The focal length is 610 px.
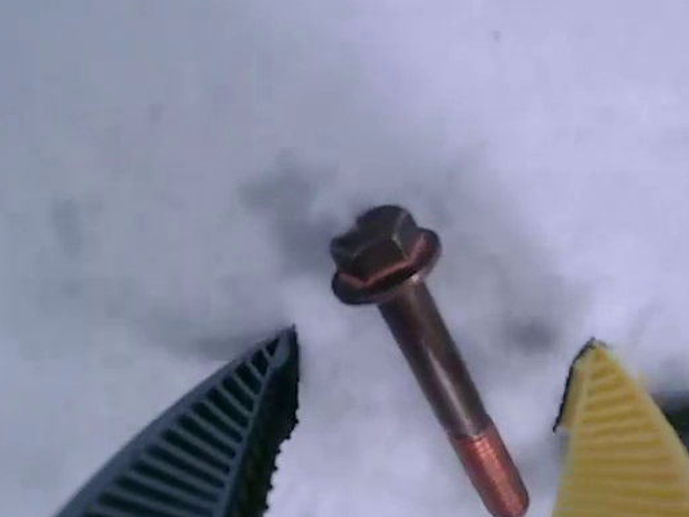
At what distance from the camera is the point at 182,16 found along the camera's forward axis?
9.5 cm

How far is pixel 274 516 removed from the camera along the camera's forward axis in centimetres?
12.8

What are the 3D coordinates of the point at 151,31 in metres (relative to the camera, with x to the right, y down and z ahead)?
(-0.031, -0.036, 0.095)

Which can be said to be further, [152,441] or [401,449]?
[401,449]

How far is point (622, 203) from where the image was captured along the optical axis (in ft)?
0.369

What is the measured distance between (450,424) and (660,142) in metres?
0.065

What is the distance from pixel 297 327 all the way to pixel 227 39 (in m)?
0.053

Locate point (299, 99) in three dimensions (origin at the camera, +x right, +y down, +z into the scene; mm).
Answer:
(-7, -27, 101)

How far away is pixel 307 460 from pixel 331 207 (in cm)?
5.3

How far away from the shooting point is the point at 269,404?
0.341 ft

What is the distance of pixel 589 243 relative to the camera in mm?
114

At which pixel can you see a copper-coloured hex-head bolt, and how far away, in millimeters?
[425,348], 115 millimeters

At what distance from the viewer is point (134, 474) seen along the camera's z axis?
0.289 feet

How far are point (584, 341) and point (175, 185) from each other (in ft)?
0.275

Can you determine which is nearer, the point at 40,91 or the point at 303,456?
the point at 40,91

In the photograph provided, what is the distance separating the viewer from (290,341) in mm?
114

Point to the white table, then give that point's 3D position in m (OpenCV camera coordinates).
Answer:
[112, 67], at (-0.037, -0.031, 0.096)

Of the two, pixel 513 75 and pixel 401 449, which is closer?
pixel 513 75

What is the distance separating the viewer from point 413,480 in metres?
0.129
